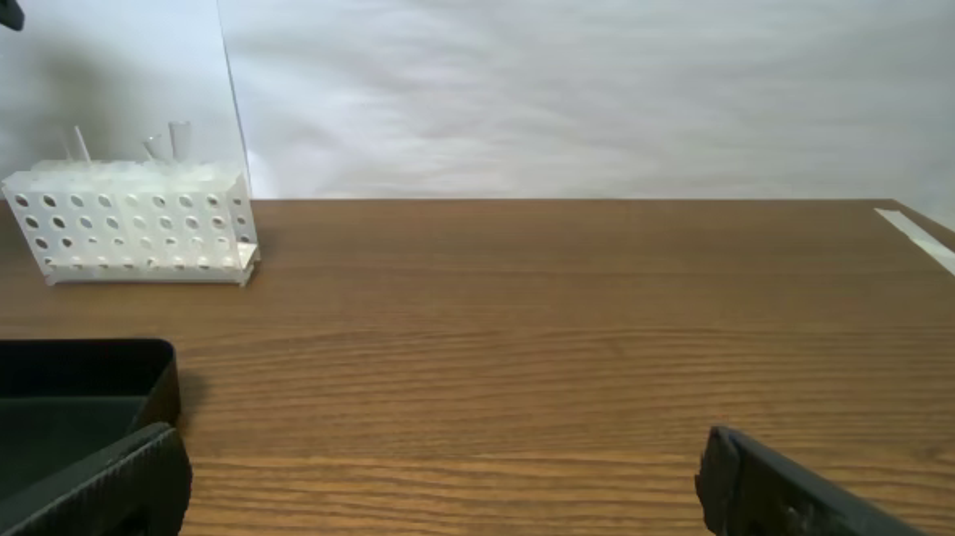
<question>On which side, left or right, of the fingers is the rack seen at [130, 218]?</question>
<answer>left</answer>
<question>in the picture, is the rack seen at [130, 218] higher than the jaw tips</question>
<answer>yes</answer>
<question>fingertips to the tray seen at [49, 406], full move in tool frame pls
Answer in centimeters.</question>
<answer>25.9 left, then 15.1 down, then 18.8 forward</answer>
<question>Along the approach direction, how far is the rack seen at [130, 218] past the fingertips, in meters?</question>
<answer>0.341</answer>
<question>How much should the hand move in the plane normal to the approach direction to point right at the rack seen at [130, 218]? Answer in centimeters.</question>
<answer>26.8 left, then 7.9 down</answer>
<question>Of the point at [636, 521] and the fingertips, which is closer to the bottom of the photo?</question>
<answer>the point at [636, 521]</answer>
